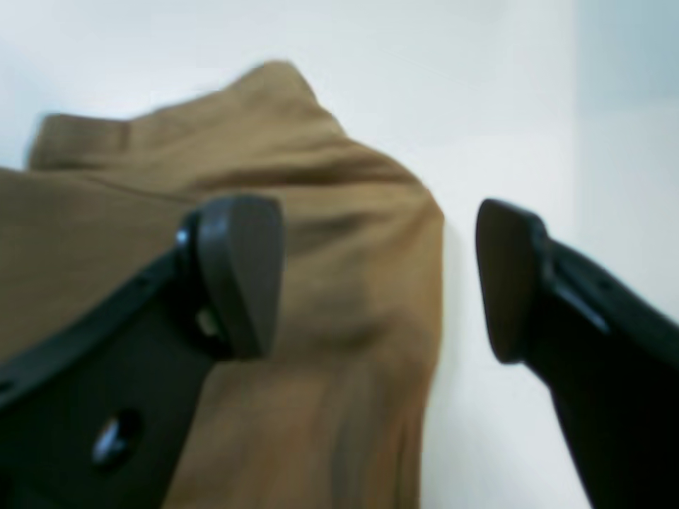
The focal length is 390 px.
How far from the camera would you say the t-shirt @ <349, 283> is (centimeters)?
19.8 cm.
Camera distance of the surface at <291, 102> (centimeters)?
22.3 cm.
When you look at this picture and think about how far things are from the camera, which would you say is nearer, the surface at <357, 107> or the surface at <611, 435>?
The surface at <611, 435>.
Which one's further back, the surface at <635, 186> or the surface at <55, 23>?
The surface at <55, 23>.
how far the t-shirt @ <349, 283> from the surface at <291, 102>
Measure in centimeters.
10.8 cm.
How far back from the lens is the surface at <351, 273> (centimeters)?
19.9 cm.
